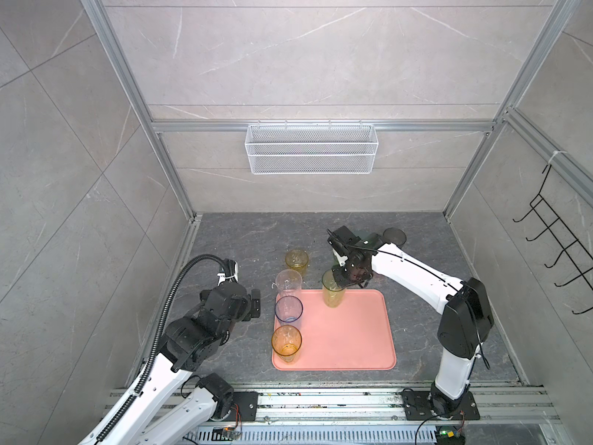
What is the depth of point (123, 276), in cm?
82.5
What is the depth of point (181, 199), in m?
1.18
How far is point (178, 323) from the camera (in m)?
0.48
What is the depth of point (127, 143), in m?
0.84
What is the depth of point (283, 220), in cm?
122.1
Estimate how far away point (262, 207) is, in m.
1.25
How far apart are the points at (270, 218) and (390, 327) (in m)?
0.67
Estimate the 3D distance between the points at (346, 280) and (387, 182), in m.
0.57
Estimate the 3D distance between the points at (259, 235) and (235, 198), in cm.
21.0
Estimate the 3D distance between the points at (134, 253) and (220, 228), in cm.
36.4
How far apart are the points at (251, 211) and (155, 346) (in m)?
0.88
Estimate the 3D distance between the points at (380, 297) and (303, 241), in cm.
38.1
